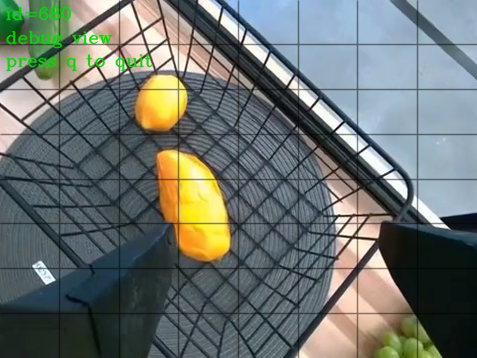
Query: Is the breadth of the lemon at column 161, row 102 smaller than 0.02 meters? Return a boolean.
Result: false
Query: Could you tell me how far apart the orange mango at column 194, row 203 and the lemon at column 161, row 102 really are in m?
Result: 0.12 meters
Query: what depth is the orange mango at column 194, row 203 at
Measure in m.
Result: 0.30 meters
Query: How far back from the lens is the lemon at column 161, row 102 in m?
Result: 0.34 meters
